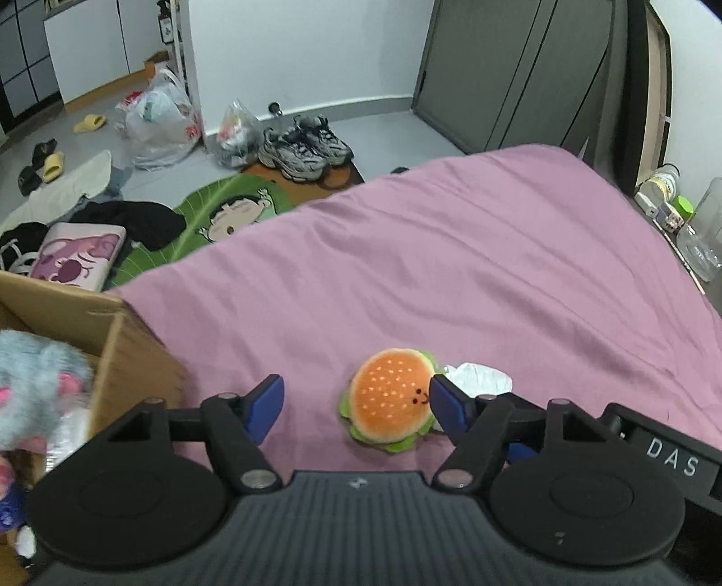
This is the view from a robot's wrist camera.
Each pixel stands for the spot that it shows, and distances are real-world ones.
1. How far apart, point to point, are the spot at x=494, y=91 and the spot at x=543, y=420? Roughly is fine. Reply in plain English.
The distance from the spot at x=494, y=91 to the spot at x=543, y=420 is 120 centimetres.
2. Depth order question: does the spot at x=323, y=217 come after the spot at x=108, y=210 going away from the camera?
no
3. Am I right that the spot at x=494, y=91 is closer to the camera than the spot at x=543, y=420, or not?
no
4. Please identify which of the spot at x=560, y=368 and the spot at x=182, y=168 is nearest the camera. Reply in plain English.
Comparing the spot at x=560, y=368 with the spot at x=182, y=168, the nearer to the camera is the spot at x=560, y=368.
5. How far back from the lens is the spot at x=315, y=377? Roughly is fine. Reply in plain English.
The distance between the lens and the spot at x=315, y=377 is 20 centimetres.
6. For the log: distance between the spot at x=182, y=168 and the spot at x=323, y=217? Roughly is fine. Reply in plain English.
The spot at x=323, y=217 lies at a distance from the spot at x=182, y=168 of about 96 centimetres.
